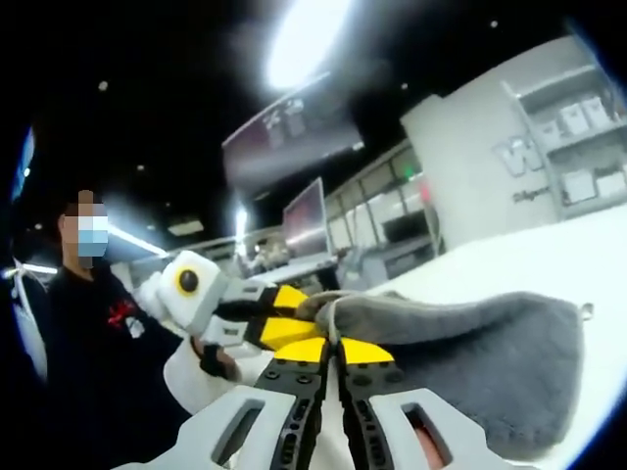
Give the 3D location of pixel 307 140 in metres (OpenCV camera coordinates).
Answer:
(-0.069, -0.344, 0.628)

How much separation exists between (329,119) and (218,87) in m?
2.01

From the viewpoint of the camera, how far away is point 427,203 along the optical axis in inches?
100.54

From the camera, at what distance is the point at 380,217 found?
4374mm

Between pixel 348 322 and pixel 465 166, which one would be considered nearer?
pixel 348 322

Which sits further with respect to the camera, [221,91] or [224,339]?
[221,91]

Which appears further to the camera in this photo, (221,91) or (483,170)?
(483,170)

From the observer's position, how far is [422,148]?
97.82 inches

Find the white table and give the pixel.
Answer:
(588,264)

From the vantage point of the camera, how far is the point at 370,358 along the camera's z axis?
8.4cm

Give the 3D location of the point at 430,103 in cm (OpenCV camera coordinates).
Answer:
(144.1, -198.1, 216.7)

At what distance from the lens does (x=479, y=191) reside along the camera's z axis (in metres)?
2.04

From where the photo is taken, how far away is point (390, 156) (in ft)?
12.55

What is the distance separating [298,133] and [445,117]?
8.481 ft

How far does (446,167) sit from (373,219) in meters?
2.35

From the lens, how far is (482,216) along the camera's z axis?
208.5 cm

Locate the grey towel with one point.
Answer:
(470, 357)

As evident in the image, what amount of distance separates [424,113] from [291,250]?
110.98 inches

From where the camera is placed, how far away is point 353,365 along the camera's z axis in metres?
0.08
